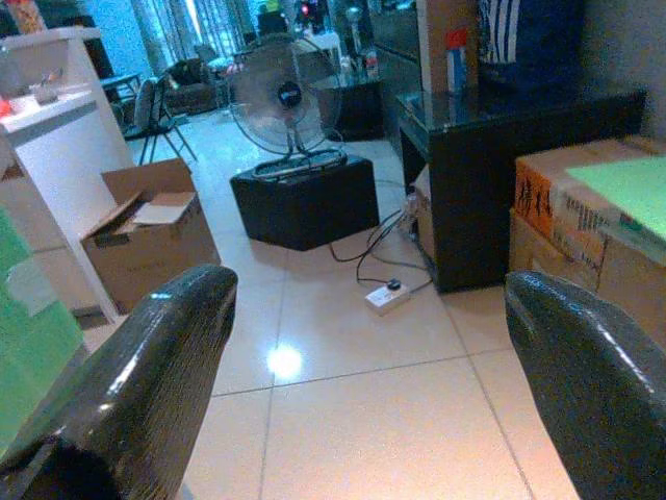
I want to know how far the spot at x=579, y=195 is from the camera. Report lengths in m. Somewhere near 0.847 m.
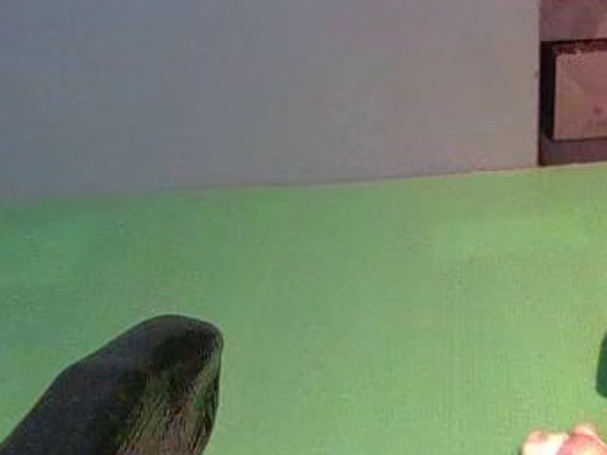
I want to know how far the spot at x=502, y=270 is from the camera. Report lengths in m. Somewhere near 0.425 m.
